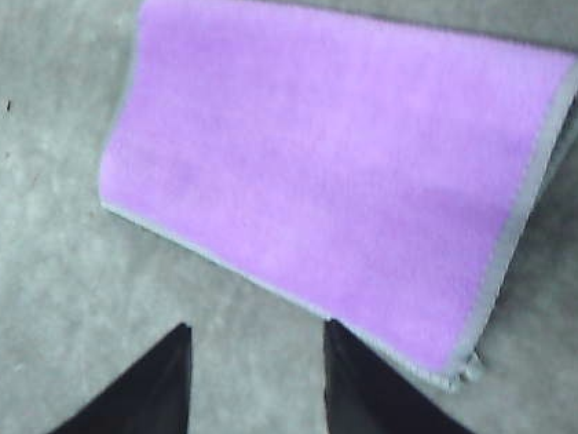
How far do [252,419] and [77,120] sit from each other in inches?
8.68

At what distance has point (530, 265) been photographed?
221 mm

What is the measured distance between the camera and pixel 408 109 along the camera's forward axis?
24.7cm

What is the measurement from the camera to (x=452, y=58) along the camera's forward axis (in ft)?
0.780

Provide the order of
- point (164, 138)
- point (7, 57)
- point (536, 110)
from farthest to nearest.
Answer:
point (7, 57) → point (164, 138) → point (536, 110)

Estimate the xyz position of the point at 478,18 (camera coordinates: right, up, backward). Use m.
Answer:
(0.075, 0.079, -0.250)

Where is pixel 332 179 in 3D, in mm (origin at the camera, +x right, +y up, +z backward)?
(18, 16, -263)

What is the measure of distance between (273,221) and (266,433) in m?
0.089

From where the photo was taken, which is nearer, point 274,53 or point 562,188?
point 562,188

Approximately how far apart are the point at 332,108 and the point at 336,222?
5.0 centimetres

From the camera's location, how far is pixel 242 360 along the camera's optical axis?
0.279 meters

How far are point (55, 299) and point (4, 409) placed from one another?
2.87 inches

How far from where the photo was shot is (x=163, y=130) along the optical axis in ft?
1.042

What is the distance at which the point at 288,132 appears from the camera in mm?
278

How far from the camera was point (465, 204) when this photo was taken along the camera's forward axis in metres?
0.225

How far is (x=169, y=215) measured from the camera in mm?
309

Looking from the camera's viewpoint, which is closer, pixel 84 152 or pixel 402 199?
pixel 402 199

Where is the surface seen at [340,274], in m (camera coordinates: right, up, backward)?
(0.021, -0.023, -0.252)

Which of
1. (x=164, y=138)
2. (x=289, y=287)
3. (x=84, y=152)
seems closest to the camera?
(x=289, y=287)

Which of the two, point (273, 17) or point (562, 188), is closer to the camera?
point (562, 188)

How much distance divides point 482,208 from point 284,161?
0.092 m

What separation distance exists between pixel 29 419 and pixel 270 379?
0.550ft

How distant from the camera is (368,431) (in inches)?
3.58
